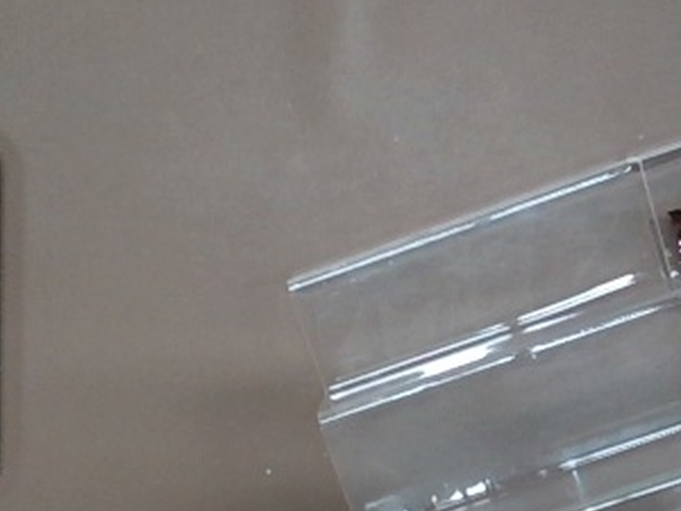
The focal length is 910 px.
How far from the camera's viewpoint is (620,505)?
509mm

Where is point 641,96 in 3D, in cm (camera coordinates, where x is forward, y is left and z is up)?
(56.4, -18.7, 9.8)

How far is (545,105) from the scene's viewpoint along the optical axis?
570mm

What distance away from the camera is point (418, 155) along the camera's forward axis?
1.896 ft

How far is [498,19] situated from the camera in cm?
57.1

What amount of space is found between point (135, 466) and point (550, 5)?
1.316 feet

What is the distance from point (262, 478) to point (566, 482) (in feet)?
0.66

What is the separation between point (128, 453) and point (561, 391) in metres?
0.29

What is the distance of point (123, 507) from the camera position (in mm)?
608

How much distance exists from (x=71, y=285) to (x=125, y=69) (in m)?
0.14

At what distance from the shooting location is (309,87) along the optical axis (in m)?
0.58

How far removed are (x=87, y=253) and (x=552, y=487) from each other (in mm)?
339

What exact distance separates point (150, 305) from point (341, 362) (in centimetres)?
13.1

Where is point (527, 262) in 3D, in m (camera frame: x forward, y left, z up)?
(0.570, -0.119, -0.004)

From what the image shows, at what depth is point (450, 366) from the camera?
57.4cm

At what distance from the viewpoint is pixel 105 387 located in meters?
0.60

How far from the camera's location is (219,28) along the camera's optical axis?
1.924 ft

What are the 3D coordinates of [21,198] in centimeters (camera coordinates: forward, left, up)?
(60.6, 20.6, 3.5)
